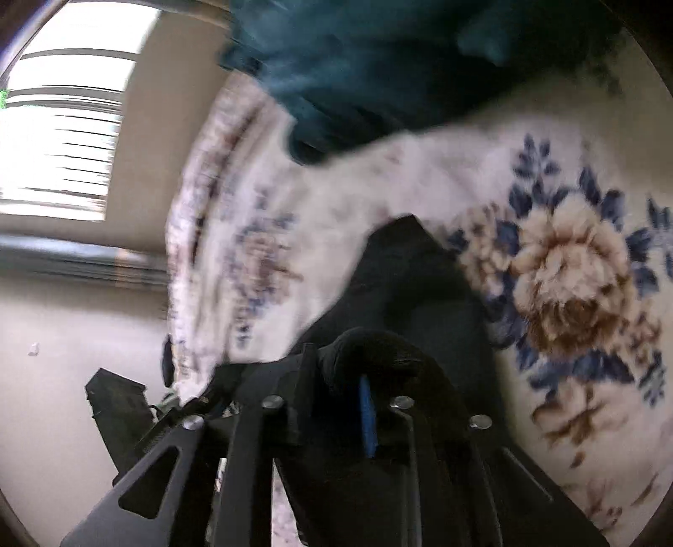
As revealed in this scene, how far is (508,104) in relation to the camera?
0.15 m

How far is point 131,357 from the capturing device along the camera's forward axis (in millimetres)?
1421

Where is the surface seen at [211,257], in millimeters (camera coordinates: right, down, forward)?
(-279, -62, 532)

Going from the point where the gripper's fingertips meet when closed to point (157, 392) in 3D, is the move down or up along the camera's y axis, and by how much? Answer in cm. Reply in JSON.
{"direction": "down", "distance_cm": 75.2}

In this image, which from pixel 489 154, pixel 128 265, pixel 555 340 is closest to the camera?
pixel 555 340

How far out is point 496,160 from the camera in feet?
0.54

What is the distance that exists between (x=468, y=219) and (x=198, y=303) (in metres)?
0.58

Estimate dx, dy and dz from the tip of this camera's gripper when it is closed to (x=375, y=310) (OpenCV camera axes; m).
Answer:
(0.029, -0.017, 0.065)

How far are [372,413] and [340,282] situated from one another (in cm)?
20.8

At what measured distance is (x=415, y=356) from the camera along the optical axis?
0.10 metres

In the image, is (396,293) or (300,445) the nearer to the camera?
(300,445)

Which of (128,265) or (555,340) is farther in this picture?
(128,265)

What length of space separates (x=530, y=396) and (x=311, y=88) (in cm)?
36.1

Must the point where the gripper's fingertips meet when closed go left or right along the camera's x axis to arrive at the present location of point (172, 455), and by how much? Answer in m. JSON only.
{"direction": "left", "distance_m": 0.049}

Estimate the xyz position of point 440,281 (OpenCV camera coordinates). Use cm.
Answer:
(7.7, -0.3, 18.0)

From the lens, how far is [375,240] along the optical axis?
0.21 metres

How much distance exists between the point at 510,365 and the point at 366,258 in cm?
14.5

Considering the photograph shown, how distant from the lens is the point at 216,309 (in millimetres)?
495

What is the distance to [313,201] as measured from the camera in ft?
1.03

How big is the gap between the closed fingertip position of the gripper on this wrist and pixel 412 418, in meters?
0.07

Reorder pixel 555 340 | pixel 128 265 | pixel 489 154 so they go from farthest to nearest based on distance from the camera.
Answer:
pixel 128 265
pixel 489 154
pixel 555 340

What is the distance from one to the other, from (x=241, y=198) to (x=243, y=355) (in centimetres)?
28.6

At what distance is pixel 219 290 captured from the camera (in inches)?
19.29

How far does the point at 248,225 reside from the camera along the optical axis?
0.42 meters

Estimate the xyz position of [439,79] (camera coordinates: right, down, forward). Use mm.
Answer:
(88, -174, 154)

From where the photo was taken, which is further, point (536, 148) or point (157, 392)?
point (157, 392)

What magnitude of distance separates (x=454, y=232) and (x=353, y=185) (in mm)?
127
